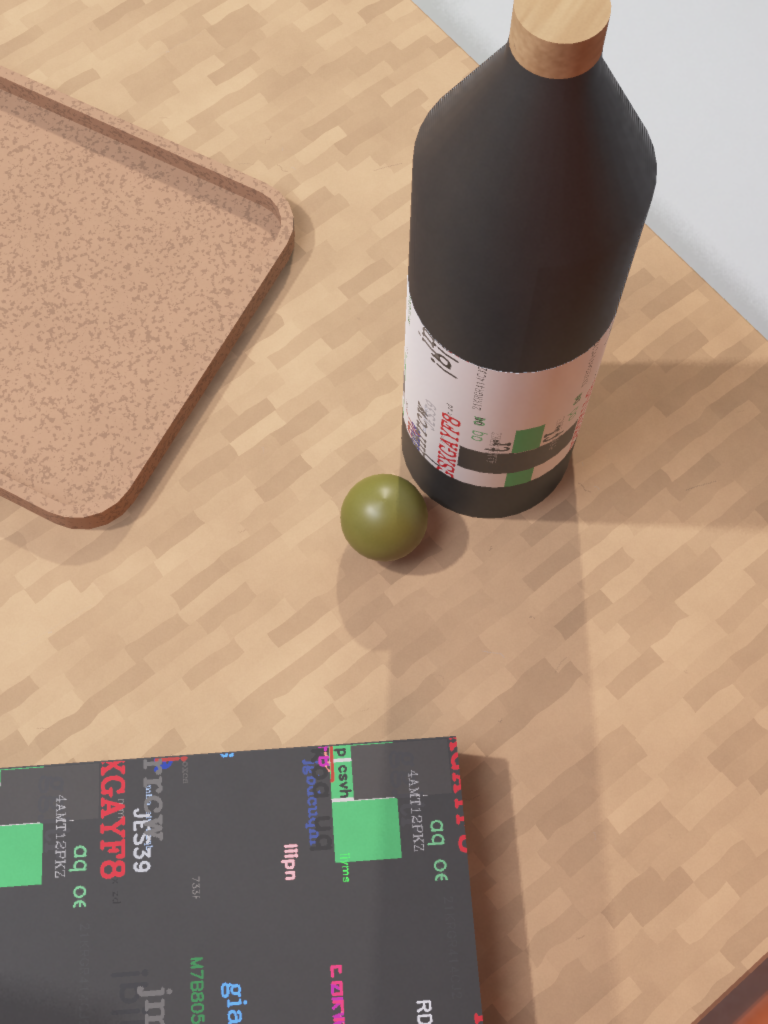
<question>Estimate depth: the ball at (384, 517).</question>
<answer>64.6 cm</answer>
<question>What's the z-distance of the bottle at (518, 259) from the camera?</question>
<answer>47.4 cm</answer>
<question>Estimate the true distance between the surface at (227, 571) and the ball at (384, 517).</question>
<answer>8.9 cm</answer>
<question>Camera-to-surface at (227, 571) range?</question>
<answer>67.9 cm</answer>
<question>Tell me how far into the scene the surface at (663, 468) sits, measured from the camera.</question>
<answer>70.2 cm</answer>
